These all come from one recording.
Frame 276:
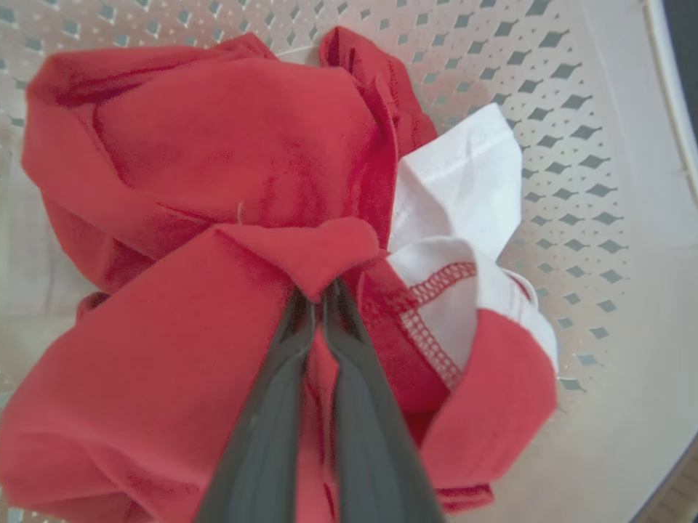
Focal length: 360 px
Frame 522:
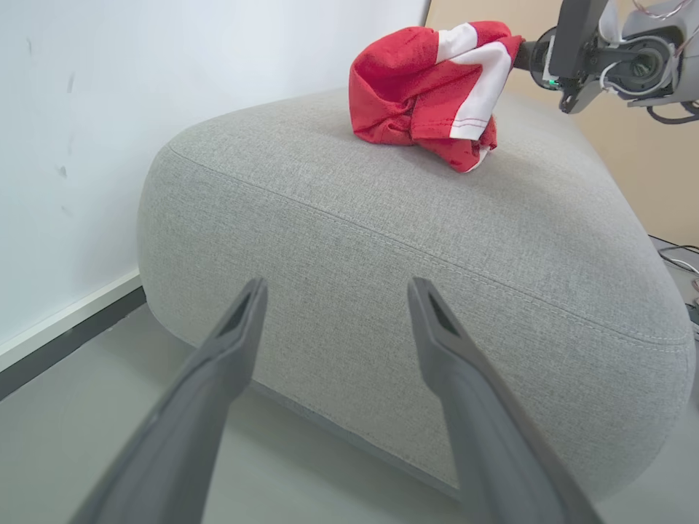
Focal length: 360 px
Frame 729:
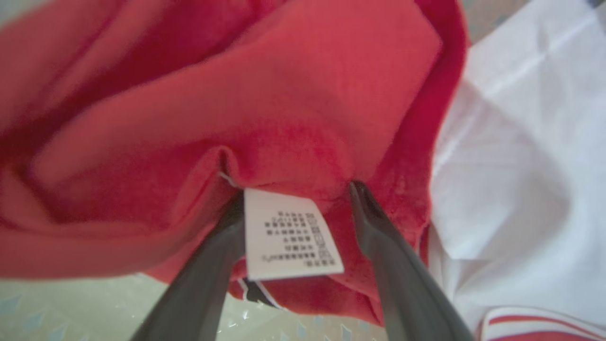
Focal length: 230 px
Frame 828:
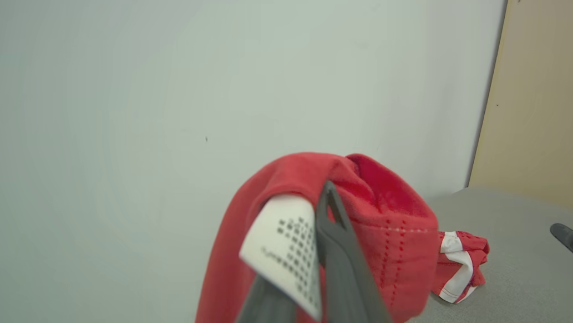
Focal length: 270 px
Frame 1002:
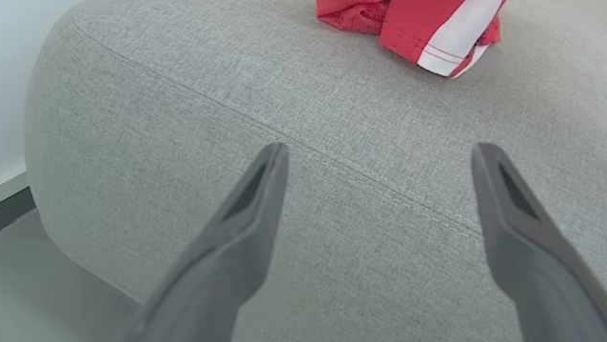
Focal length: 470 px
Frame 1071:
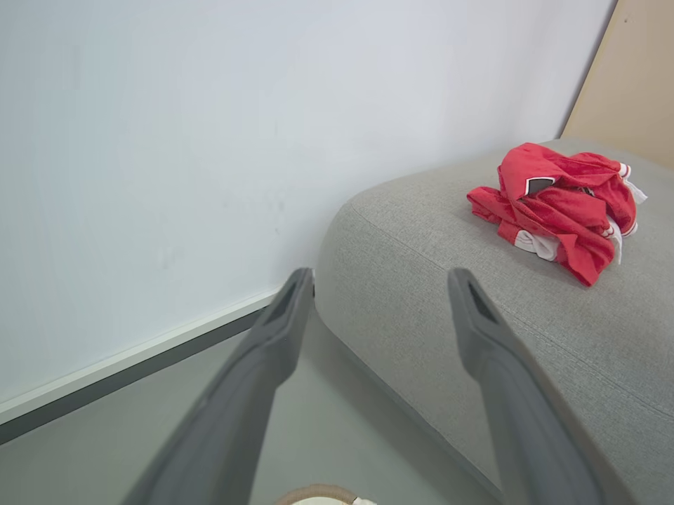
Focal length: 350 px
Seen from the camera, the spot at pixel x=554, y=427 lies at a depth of 0.064 metres.
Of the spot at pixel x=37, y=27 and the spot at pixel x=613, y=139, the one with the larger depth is the spot at pixel x=613, y=139.
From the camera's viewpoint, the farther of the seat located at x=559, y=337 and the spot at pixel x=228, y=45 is the spot at pixel x=228, y=45.
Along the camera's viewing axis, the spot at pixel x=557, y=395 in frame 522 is 0.268 metres out.
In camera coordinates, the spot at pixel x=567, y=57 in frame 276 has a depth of 0.137 metres.
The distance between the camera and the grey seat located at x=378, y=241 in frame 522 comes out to 0.289 metres.
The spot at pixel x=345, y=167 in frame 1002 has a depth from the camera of 0.297 metres.
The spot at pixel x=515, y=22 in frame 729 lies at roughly 0.092 metres from the camera.
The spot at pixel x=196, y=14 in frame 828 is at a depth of 0.472 metres.
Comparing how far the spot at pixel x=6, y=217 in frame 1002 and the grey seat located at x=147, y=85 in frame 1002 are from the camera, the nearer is the grey seat located at x=147, y=85 in frame 1002.
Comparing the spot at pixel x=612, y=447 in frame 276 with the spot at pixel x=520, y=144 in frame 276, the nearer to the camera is the spot at pixel x=612, y=447 in frame 276.
